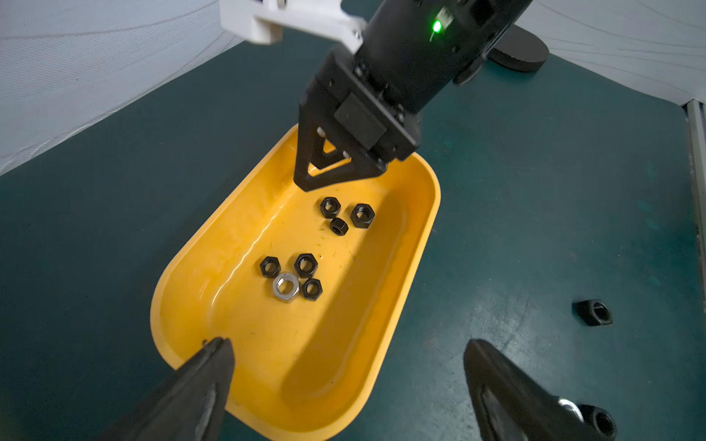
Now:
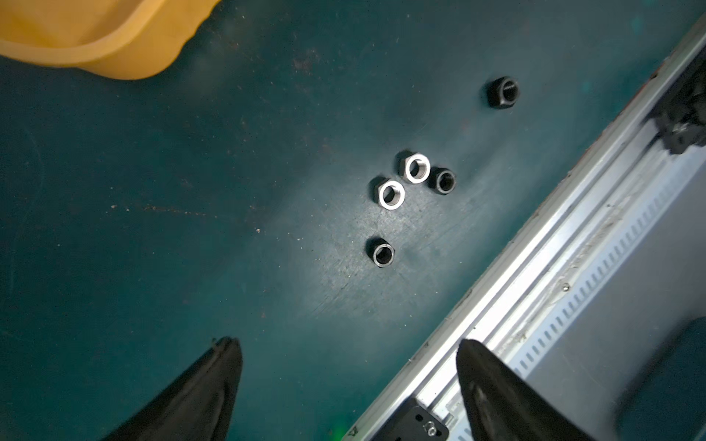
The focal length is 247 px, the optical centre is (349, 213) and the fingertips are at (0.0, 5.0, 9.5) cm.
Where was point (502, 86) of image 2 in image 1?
[592, 306]
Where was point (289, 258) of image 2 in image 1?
out of view
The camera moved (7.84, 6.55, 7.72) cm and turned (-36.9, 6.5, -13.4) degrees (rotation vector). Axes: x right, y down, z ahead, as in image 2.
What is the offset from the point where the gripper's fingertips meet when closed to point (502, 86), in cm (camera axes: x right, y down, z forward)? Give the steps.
Match in image 1: (592, 306)
Lens distortion: small, but non-square pixels can throw off triangulation
Depth by eye ≈ 22.1 cm
Right of the camera ≈ 13.7 cm
Down from the camera ≈ -10.6 cm
Offset = (right, down, depth) - fingertips = (13.7, -10.6, 22.1) - (0.0, 5.0, 9.5) = (13.7, -15.6, 12.6) cm
Would the fingertips close on that exact spot? no
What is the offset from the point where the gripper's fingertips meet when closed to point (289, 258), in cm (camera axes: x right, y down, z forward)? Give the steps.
Match in image 1: out of view, so can't triangulate
Depth by eye ≈ 20.9 cm
Right of the camera ≈ -5.0 cm
Down from the camera ≈ 3.6 cm
Offset = (right, down, depth) - fingertips = (-5.0, 3.6, 20.9) - (0.0, 5.0, 9.5) = (-5.0, -1.4, 11.4) cm
Would the fingertips close on that exact spot? no
